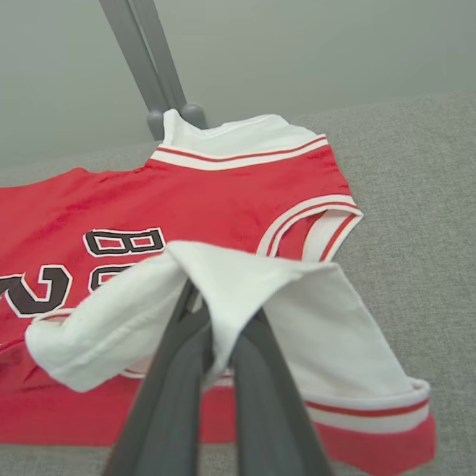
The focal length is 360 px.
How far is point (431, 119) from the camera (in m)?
0.30
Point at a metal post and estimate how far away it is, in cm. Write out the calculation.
Location: (139, 44)
Edge pixels: (126, 62), (168, 45)
Size in pixels = √((168 − 126)² + (62 − 45)²) = 45 px
True size ≈ 7.6 cm
Distance = focal length × true size ÷ size in pixels = 360 × 7.6 ÷ 45 = 60.8 cm
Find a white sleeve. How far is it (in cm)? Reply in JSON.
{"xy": [248, 283], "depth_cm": 8.9}
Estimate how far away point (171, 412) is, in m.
0.06
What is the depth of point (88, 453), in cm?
19.8
